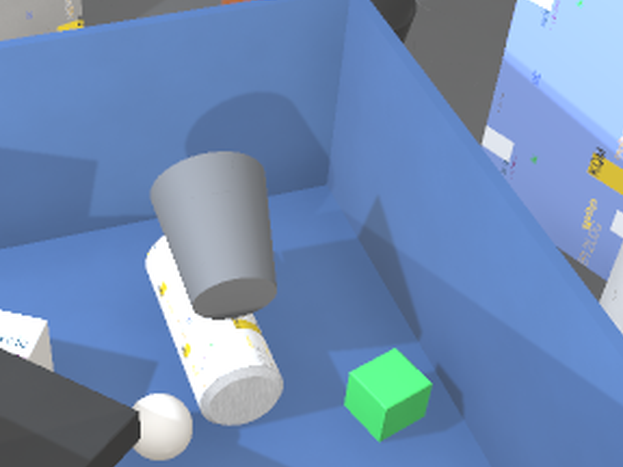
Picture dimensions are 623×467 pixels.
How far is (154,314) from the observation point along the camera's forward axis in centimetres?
75.3

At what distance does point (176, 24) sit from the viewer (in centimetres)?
71.6

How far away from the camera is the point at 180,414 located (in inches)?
25.62

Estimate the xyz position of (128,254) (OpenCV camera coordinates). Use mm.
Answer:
(-130, 14, 793)

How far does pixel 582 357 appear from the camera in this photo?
0.566m

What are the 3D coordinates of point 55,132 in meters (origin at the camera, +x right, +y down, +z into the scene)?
(-0.170, -0.067, 0.736)

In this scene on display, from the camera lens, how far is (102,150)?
0.761 meters

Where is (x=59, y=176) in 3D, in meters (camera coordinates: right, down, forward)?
(-0.173, -0.040, 0.762)

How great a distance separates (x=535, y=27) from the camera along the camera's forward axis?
2.513ft

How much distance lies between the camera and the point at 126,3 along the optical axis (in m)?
1.035

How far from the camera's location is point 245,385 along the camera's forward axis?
0.662m

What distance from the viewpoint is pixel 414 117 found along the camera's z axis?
69.6 centimetres
